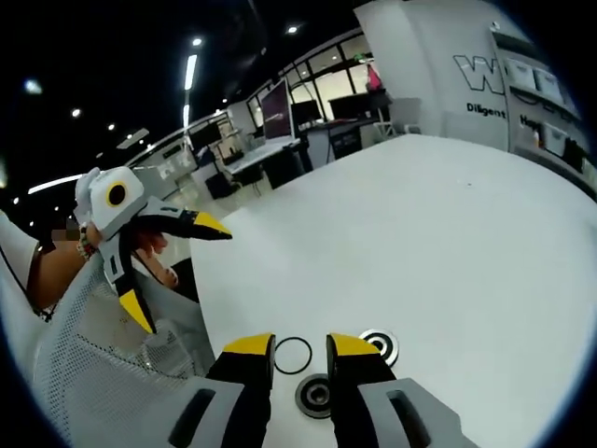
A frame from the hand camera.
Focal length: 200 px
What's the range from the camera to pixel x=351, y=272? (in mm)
Pixel x=351, y=272 sits 254 mm from the camera.
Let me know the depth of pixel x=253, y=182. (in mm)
From where the picture was taken, pixel x=253, y=182 is about 3155 mm away.
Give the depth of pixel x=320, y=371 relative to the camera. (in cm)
Pixel x=320, y=371 has a depth from the camera of 15.8 cm.
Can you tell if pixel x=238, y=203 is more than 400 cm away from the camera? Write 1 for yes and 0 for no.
0
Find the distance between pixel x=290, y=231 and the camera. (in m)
The camera sees pixel x=290, y=231 at a depth of 0.380 m.
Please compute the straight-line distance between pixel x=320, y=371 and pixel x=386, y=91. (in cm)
A straight line from pixel x=320, y=371 to pixel x=386, y=91 would be 243.8 cm long.
